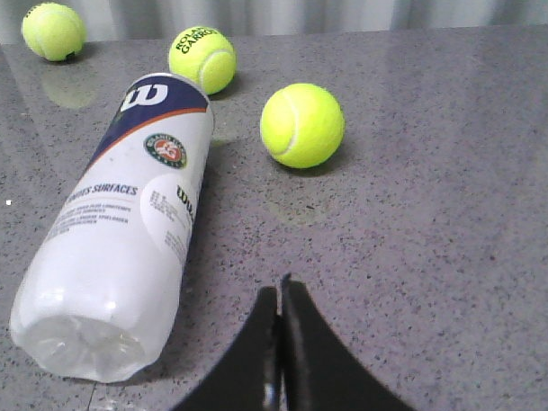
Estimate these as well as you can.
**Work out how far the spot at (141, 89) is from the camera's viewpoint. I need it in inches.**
12.7 in from the camera.

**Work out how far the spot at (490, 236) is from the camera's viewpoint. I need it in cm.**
I'd say 30.6 cm.

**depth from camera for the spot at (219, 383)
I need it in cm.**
Roughly 7.2 cm.

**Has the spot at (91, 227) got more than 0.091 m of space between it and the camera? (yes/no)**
yes

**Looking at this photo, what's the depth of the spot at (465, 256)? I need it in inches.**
Roughly 11.5 in.

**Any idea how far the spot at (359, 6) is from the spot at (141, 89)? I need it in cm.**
Estimated: 39.7 cm.

